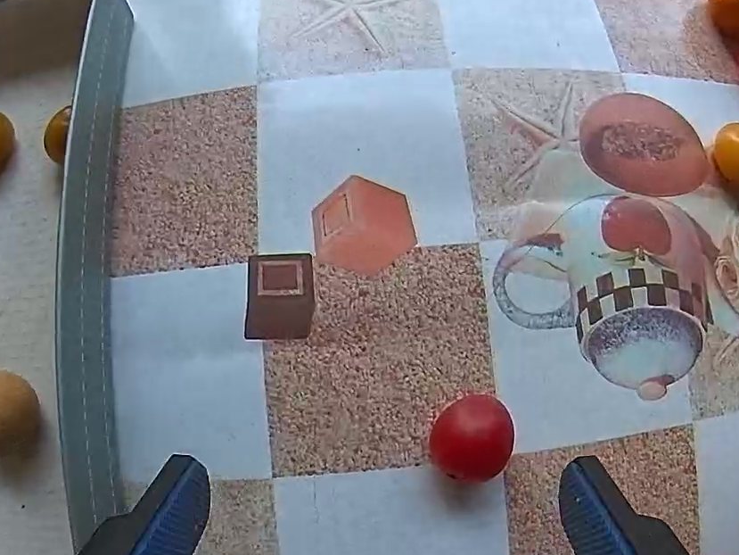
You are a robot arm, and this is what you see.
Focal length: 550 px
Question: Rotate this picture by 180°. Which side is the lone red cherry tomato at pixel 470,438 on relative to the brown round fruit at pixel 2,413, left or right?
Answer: Left

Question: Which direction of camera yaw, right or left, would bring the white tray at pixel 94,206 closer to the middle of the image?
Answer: Left

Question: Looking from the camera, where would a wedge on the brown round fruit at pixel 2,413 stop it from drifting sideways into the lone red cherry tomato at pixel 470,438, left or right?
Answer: Right

